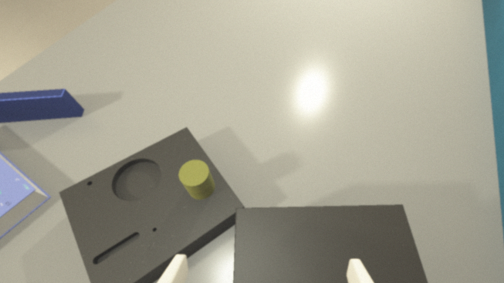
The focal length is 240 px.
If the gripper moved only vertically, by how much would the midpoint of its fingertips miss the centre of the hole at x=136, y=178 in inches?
around 6.7 in
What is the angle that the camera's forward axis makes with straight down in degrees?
around 34 degrees
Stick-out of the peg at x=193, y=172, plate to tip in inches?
around 1.4 in
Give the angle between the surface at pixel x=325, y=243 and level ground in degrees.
around 0 degrees
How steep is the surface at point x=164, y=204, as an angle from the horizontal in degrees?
around 0 degrees
